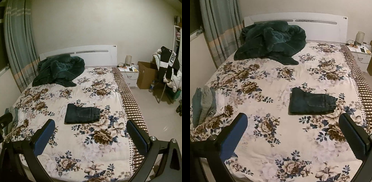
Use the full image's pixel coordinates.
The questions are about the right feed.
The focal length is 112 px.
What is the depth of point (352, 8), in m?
1.36
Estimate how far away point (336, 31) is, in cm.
162.1
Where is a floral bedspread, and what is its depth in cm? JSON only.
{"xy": [273, 149], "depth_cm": 57.0}
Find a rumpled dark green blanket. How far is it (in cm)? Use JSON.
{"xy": [271, 42], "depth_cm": 120.6}
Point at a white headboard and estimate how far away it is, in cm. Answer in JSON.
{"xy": [319, 20], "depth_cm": 157.3}
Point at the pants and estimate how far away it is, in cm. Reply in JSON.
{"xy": [310, 104], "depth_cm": 75.7}
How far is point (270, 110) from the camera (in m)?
0.76
